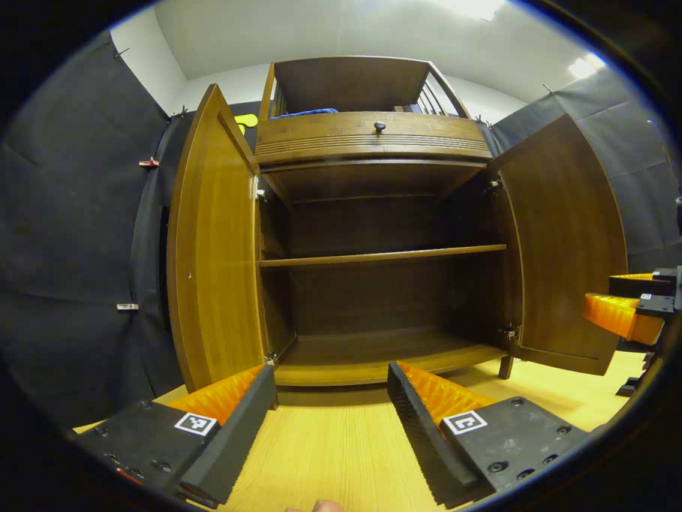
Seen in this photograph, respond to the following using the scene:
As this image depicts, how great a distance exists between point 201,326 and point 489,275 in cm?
61.7

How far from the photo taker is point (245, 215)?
0.388 m

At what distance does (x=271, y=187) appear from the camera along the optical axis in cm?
58.2

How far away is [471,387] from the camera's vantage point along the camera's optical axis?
1.458 feet

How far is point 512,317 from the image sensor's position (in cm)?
43.1

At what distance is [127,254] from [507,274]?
1.242 meters

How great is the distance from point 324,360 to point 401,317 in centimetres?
34.7

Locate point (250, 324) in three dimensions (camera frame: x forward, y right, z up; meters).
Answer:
(0.367, -0.149, -0.131)

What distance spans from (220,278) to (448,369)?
498 mm

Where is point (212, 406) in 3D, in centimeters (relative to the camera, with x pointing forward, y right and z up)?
(8.2, -6.1, -8.4)

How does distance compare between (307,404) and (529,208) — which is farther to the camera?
(307,404)

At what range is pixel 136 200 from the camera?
72.1 centimetres

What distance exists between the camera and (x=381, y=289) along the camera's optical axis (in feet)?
2.632

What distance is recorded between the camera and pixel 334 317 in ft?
2.621

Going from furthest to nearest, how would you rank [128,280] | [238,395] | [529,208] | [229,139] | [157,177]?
[157,177] > [128,280] > [529,208] > [229,139] > [238,395]

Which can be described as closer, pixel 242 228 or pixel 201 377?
pixel 201 377

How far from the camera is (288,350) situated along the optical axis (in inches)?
25.19
